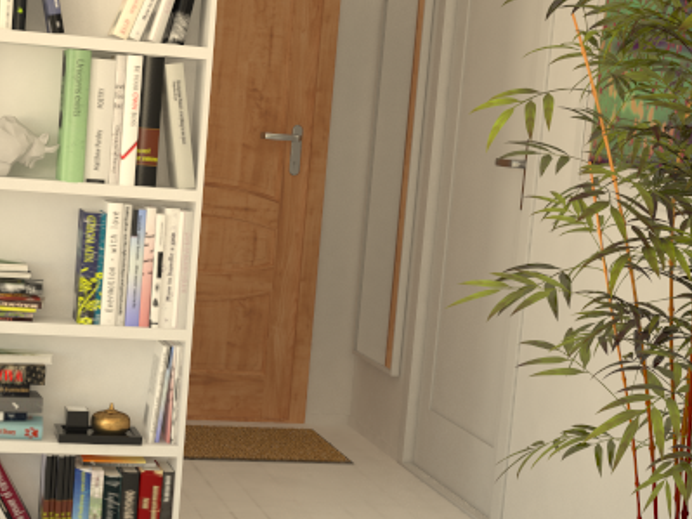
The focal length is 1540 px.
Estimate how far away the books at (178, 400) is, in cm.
404.9
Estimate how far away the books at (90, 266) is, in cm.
396.9
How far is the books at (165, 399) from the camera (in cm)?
403.4
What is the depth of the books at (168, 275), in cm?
399.3
